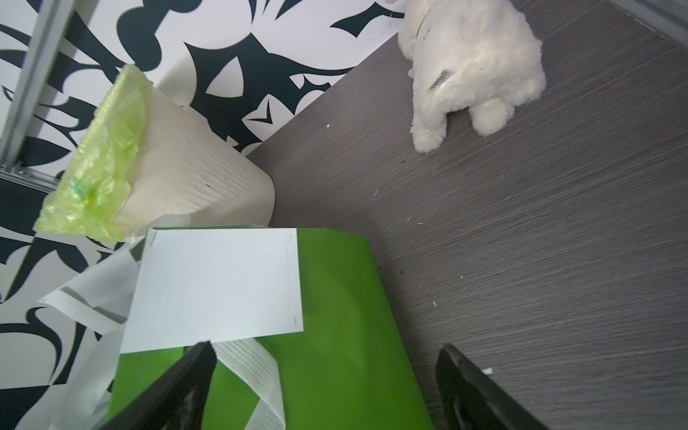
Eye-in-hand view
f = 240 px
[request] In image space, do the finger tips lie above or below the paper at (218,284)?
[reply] Below
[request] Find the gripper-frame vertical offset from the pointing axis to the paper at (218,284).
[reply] Down 0.043 m
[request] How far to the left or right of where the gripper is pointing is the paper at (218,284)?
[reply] Left 0.091 m
